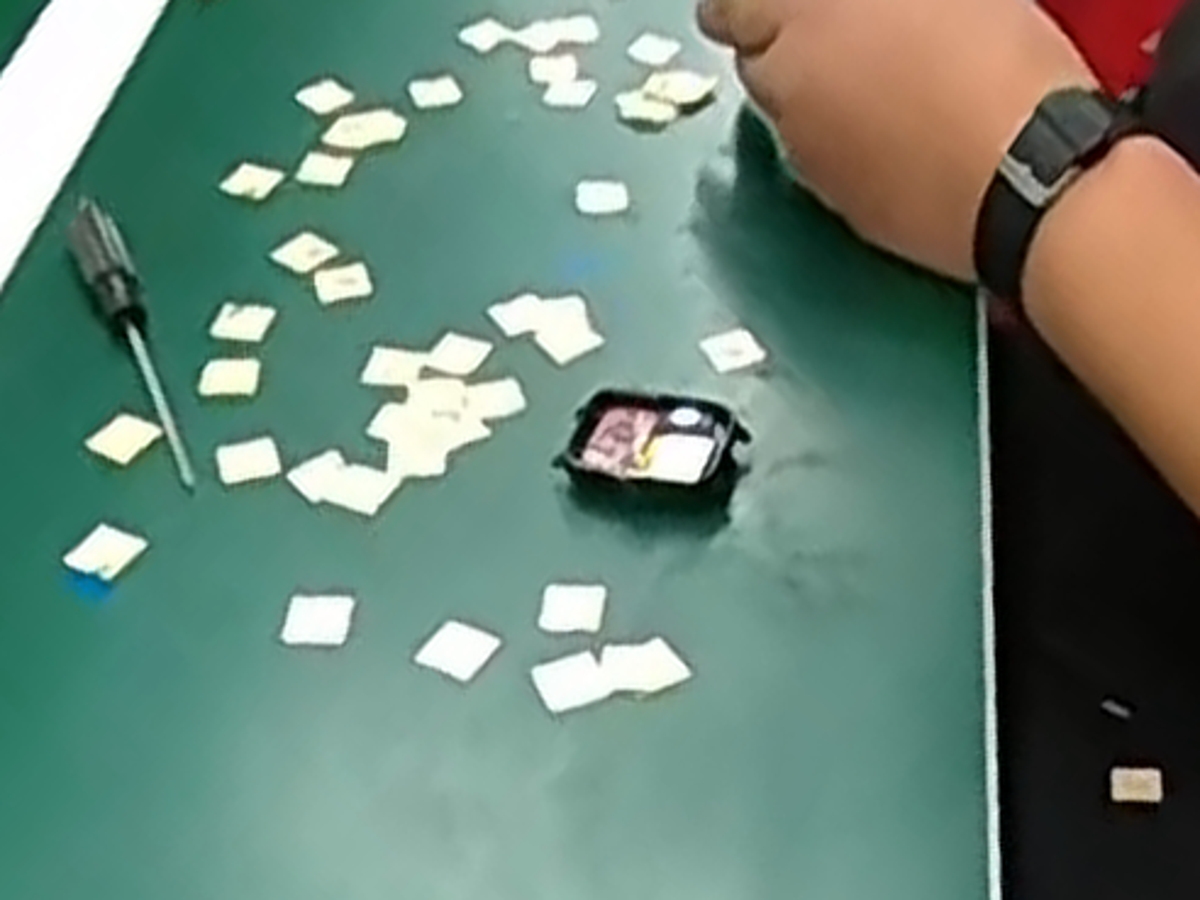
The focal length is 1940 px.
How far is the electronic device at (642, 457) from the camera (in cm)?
53.6
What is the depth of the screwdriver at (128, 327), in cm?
56.2
